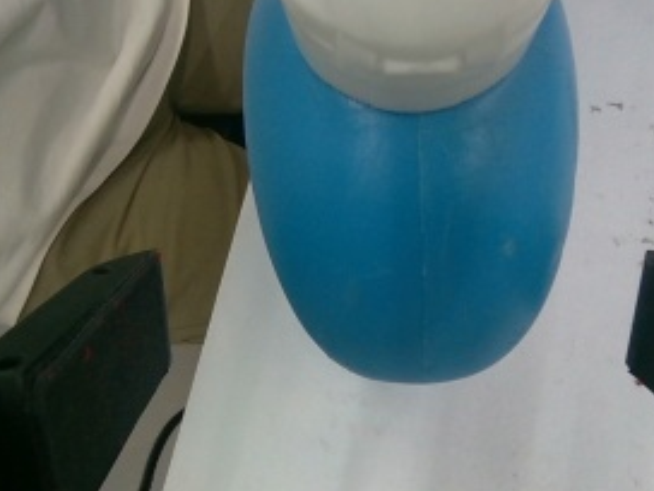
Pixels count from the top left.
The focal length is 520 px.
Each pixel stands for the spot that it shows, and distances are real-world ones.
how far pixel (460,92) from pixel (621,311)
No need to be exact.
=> ~20cm
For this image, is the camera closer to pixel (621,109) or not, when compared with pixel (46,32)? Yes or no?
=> yes
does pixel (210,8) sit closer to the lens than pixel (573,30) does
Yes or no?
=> no
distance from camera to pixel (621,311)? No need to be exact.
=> ~22cm
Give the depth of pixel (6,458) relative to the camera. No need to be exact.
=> ~6cm
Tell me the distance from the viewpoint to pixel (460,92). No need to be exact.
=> ~6cm
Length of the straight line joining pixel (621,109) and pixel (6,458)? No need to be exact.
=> ~27cm
